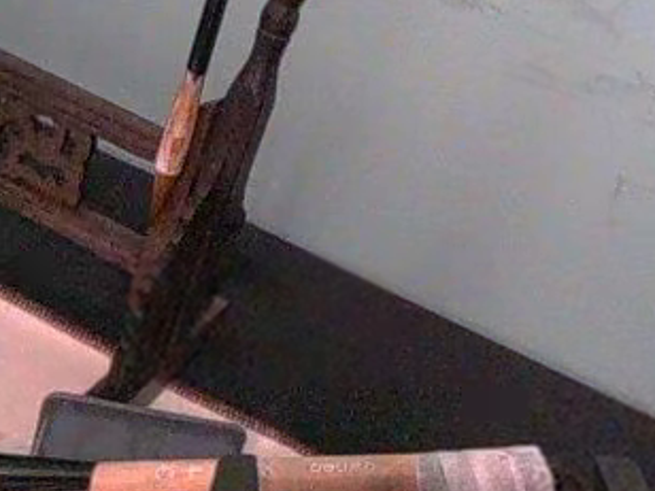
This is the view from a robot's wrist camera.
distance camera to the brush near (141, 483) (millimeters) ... 212
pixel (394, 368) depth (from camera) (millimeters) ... 417
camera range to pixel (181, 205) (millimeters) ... 297
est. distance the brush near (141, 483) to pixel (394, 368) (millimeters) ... 220
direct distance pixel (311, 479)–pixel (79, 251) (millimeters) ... 234
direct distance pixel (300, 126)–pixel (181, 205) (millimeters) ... 182
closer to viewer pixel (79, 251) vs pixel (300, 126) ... pixel (79, 251)
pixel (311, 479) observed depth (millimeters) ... 208
